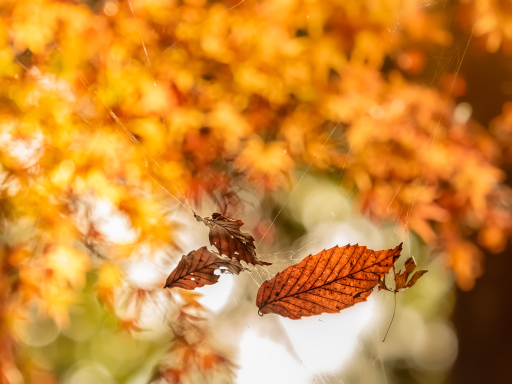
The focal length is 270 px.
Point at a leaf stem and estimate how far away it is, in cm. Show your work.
Position in the image: (391, 319)
Opposite edges: (383, 342), (396, 292)
Span in the image = √((396 − 383)² + (342 − 292)²) = 52 px
True span ≈ 2.2 cm
Depth = focal length × true span / span in the image = 270 × 2.2 / 52 = 11.4 cm
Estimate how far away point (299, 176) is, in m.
0.12
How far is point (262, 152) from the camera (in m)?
0.12
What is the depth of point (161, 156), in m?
0.12
